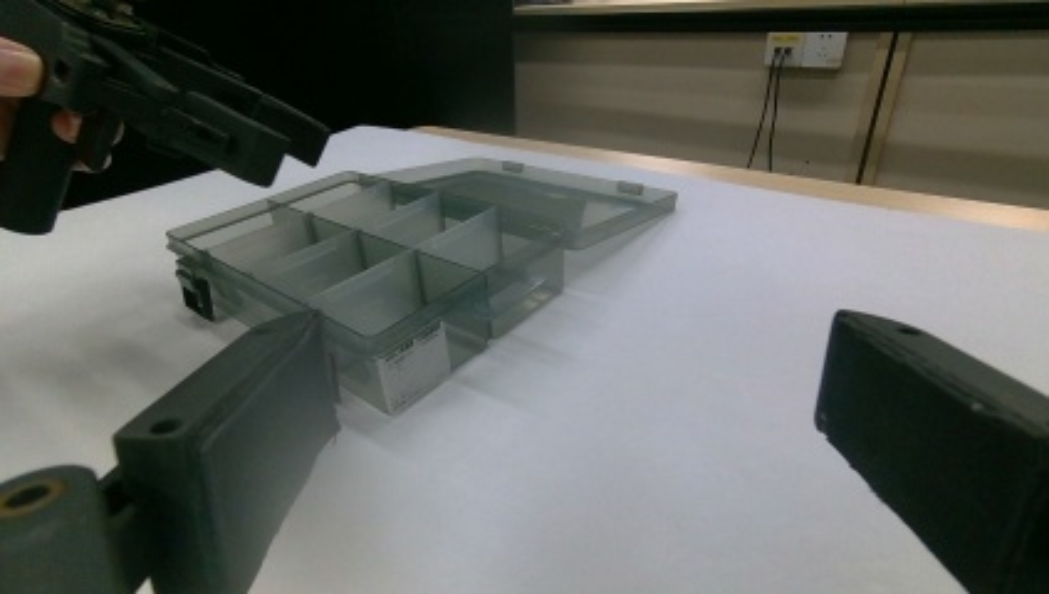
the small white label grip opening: 0.033 m
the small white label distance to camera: 0.223 m
